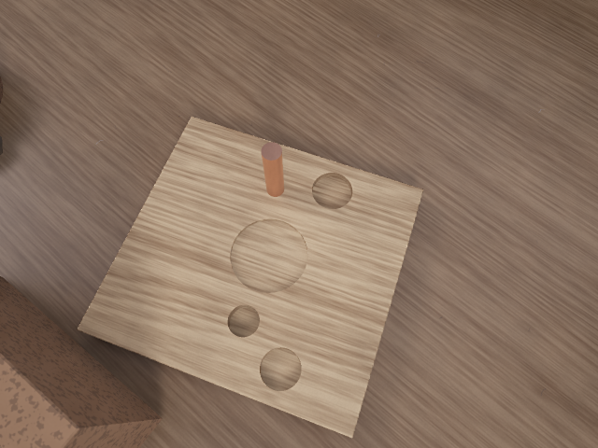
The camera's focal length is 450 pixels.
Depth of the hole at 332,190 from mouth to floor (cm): 0.7
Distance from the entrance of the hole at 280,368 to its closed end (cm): 0.8
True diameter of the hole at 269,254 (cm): 5.2
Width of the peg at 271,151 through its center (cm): 1.3
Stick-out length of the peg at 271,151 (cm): 5.2
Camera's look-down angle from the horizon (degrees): 68
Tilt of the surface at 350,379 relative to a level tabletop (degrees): 0
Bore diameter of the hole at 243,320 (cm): 2.0
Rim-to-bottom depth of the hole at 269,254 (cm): 0.3
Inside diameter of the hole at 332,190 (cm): 2.9
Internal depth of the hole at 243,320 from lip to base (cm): 1.0
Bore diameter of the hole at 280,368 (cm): 2.6
